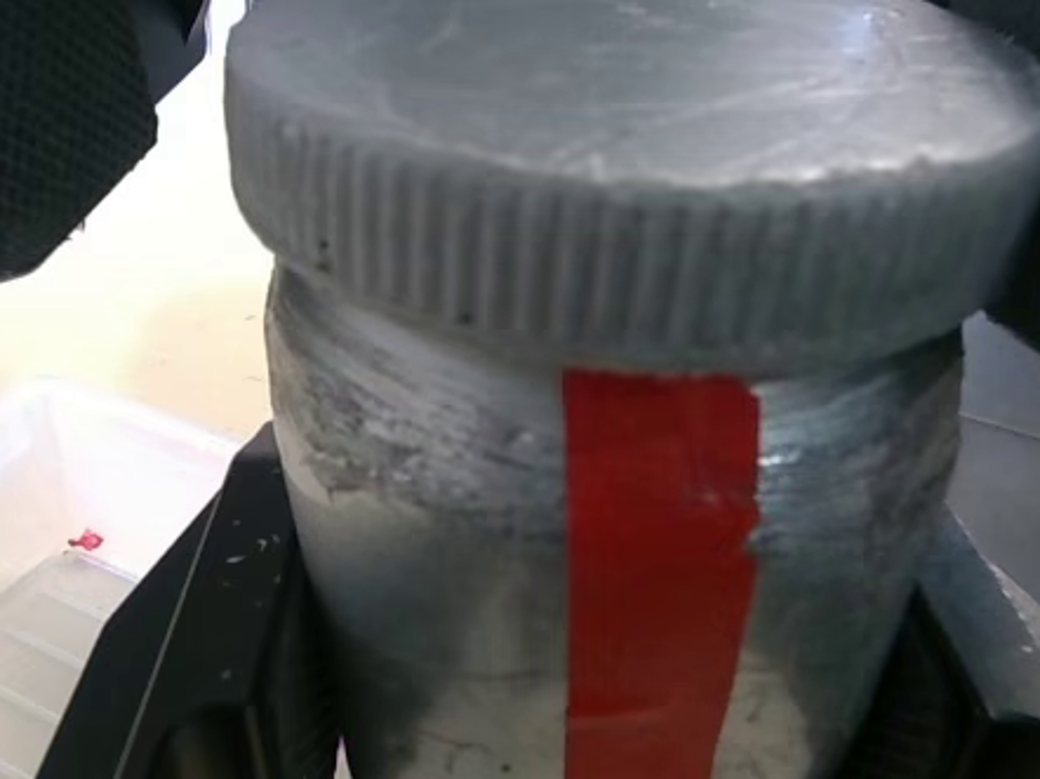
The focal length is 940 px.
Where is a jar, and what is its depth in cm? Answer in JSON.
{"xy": [641, 606], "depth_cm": 5.5}
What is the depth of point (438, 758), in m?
0.065
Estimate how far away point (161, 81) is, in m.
0.086
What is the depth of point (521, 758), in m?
0.062
